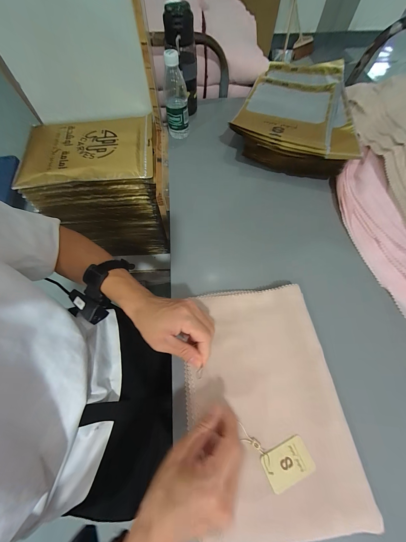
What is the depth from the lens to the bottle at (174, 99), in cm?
54.3
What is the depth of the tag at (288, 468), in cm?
27.6
